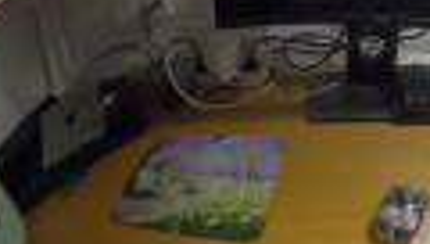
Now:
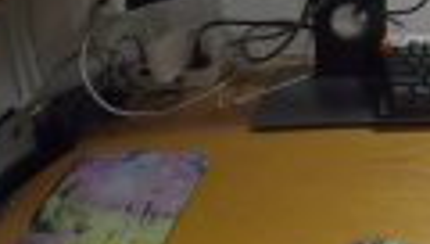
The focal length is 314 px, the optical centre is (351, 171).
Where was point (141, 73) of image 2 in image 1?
[196, 71]
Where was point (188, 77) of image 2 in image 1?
[242, 77]
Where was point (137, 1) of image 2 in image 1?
[229, 24]
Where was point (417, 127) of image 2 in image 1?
[417, 123]
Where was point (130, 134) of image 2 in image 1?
[205, 121]
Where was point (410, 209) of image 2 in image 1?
[418, 172]
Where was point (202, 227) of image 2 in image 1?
[297, 183]
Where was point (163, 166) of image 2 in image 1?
[250, 146]
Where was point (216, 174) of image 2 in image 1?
[295, 150]
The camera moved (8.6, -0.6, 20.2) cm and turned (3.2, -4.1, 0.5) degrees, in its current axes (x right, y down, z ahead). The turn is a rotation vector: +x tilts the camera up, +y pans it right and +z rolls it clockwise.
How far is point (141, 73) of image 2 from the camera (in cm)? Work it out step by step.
Same point in image 1: (196, 71)
Lens distortion: too large to triangulate
Depth ≈ 48.8 cm
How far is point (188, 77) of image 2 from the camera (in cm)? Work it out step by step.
Same point in image 1: (242, 77)
Lens distortion: too large to triangulate
Depth ≈ 47.9 cm
